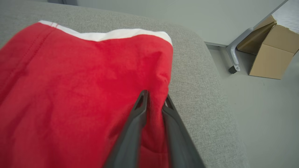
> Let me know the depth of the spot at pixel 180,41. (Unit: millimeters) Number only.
200
